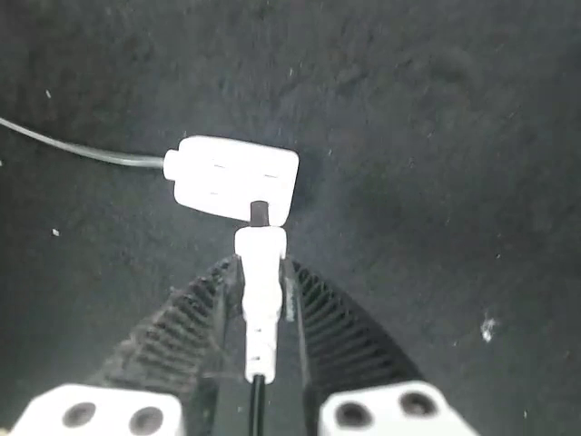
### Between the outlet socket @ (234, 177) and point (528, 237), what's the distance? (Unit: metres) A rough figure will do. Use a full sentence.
Between the outlet socket @ (234, 177) and point (528, 237), the distance is 0.14 m.

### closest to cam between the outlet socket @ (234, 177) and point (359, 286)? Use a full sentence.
Weighing the outlet socket @ (234, 177) against point (359, 286) for camera distance, the nearer is the outlet socket @ (234, 177).

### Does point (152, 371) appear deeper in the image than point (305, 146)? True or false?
False.

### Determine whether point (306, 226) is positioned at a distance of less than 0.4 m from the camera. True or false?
True.

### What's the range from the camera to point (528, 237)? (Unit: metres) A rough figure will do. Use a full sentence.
The range from the camera to point (528, 237) is 0.20 m.

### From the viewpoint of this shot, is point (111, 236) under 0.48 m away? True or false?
True.

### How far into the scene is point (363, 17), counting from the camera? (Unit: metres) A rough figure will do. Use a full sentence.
The distance from the camera to point (363, 17) is 0.17 m.

